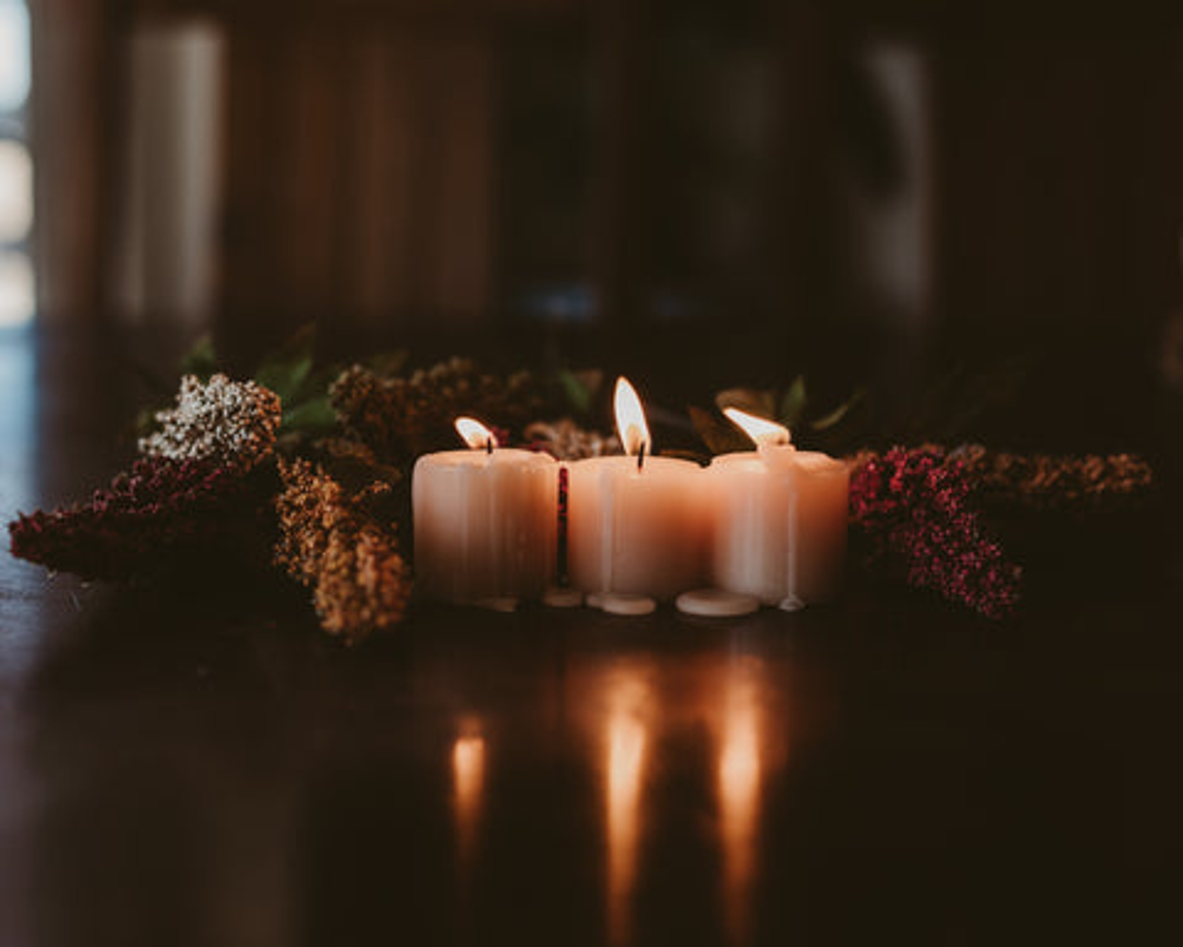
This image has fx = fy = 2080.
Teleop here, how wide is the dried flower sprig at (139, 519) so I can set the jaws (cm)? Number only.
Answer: 3.3
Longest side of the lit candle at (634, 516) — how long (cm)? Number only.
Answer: 7.6
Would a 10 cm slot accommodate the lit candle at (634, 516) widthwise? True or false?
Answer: True.
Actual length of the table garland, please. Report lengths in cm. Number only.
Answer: 39.1
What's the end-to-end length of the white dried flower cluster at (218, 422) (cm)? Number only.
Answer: 4.9
